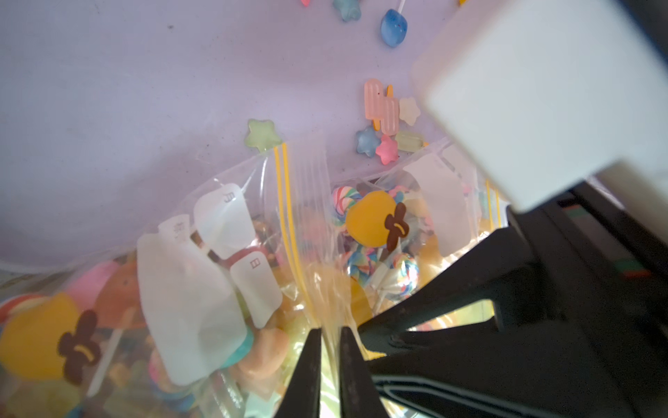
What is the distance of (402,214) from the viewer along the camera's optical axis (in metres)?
0.12

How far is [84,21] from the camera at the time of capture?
108 millimetres

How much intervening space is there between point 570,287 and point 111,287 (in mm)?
149

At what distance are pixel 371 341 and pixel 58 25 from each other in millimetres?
197

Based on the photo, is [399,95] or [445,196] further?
[399,95]

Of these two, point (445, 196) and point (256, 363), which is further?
point (445, 196)

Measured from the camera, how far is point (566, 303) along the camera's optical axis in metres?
0.07

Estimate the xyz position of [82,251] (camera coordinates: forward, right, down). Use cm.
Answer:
(10.8, -11.5, 2.0)

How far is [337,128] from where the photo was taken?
165mm

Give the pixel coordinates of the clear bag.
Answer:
[300, 224]

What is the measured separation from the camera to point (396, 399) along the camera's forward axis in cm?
9.7

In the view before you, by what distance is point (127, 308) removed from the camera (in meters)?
0.08

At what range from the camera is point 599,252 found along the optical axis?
7.0cm

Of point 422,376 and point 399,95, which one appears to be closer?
point 422,376

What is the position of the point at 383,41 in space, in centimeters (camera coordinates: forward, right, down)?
(18.1, 4.0, -11.8)

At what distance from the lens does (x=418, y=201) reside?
5.09 inches

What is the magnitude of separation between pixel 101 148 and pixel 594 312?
19.1 centimetres
